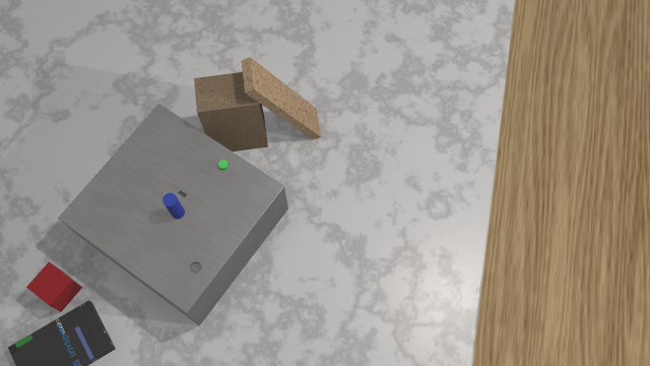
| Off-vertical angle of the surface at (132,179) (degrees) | 90 |
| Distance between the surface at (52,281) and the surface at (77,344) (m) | 0.078 |
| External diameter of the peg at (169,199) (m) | 0.015 |
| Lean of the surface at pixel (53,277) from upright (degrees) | 90 |
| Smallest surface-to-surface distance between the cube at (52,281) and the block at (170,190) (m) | 0.044 |
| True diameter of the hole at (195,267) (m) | 0.013 |
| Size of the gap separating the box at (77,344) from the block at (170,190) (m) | 0.052 |
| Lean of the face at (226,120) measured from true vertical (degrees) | 0 |
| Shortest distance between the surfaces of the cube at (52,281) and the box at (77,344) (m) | 0.009 |
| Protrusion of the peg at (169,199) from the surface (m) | 0.043 |
